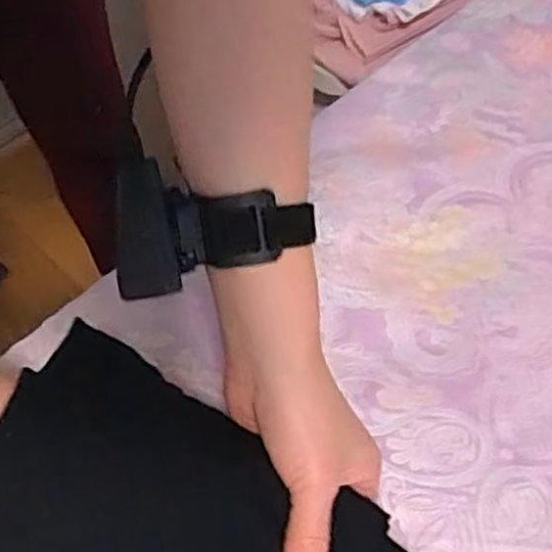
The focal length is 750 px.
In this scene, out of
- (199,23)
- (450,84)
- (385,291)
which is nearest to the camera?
(199,23)

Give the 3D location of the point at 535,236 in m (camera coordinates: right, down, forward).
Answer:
(0.178, -0.026, 0.561)

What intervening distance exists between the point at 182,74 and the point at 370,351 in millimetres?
227

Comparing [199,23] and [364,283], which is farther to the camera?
[364,283]

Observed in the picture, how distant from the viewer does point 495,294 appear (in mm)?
536

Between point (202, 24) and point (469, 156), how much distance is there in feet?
1.005

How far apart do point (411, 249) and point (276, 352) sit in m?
0.207

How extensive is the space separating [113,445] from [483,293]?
11.07 inches

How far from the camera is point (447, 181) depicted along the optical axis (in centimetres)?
59.0

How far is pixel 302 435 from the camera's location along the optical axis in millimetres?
377

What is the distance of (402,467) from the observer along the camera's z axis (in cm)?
44.8

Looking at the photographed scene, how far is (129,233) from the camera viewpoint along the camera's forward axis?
0.384 meters

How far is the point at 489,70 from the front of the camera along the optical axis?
0.664 m

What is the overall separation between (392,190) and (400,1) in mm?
267

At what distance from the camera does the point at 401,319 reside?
51.8 cm

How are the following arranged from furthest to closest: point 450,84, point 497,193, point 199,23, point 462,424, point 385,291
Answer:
point 450,84 → point 497,193 → point 385,291 → point 462,424 → point 199,23

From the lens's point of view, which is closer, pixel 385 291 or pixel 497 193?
pixel 385 291

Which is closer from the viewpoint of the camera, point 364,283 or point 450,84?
point 364,283

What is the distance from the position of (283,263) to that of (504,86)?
364 mm

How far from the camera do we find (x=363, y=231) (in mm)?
555

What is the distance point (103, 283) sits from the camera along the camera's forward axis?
516mm

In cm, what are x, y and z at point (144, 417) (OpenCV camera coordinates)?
(-7.1, 7.6, 39.1)

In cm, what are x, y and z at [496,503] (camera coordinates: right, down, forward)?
(12.3, 13.0, 44.3)
